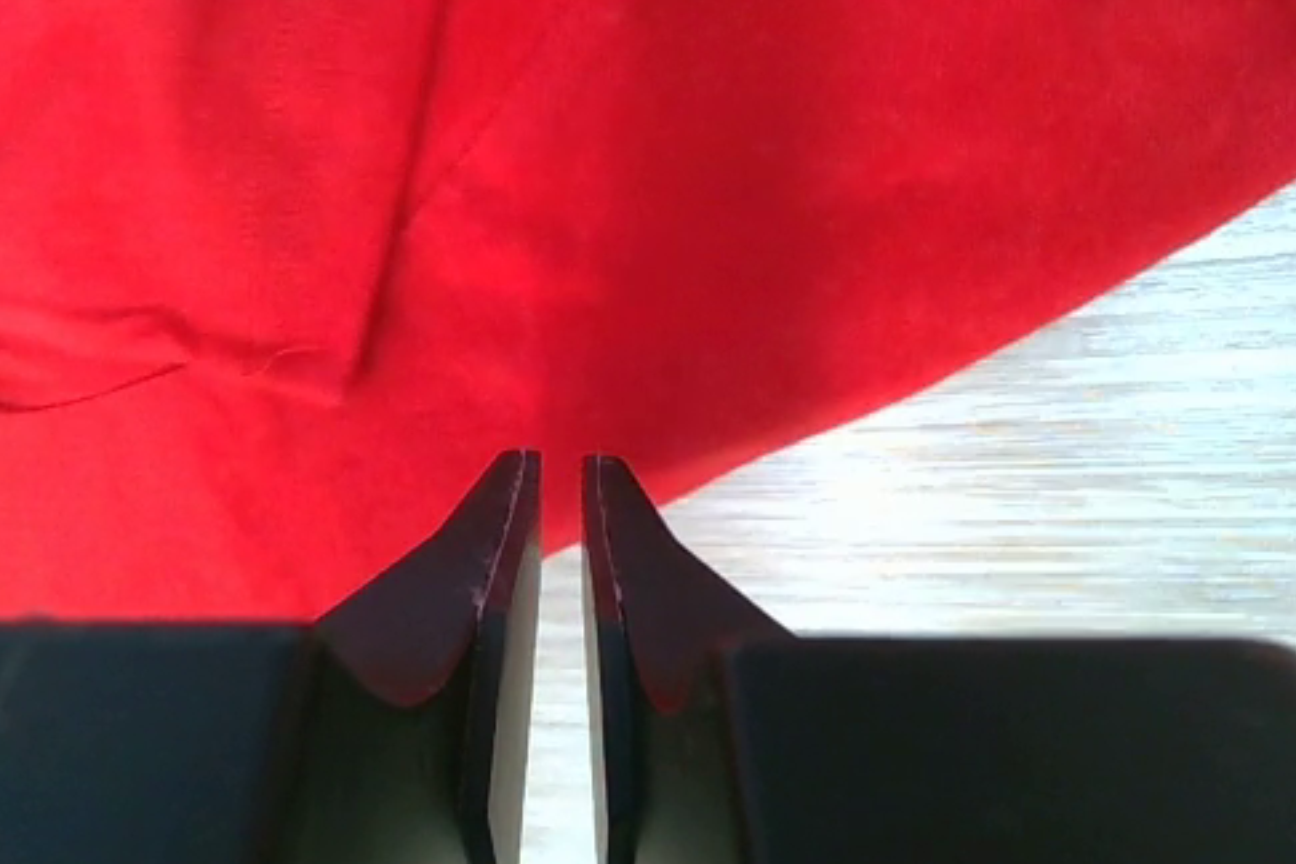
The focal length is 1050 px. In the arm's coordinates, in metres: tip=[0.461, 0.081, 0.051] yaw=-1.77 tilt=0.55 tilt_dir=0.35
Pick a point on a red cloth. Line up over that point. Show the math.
Red cloth: at (260, 116)
Going straight down, the gripper lands at: (610, 390)
Error right in the image: about -0.059 m
Error up in the image: about 0.042 m
Image right, in the arm's axes = (cos(yaw), sin(yaw)) = (cos(-1.77), sin(-1.77)) = (-0.198, -0.980)
Image up, in the arm's axes = (-sin(yaw), cos(yaw)) = (0.980, -0.198)
Move = error right * image right + error up * image up = -0.059 * (-0.198, -0.980) + 0.042 * (0.980, -0.198) = (0.053, 0.050) m
New position = tip + move = (0.461, 0.081) + (0.053, 0.050) = (0.514, 0.131) m
Length of the move = sqrt(0.053^2 + 0.050^2) = 0.073 m
Lined up to begin with (within 0.02 m)? 0.073 >= 0.02, so no
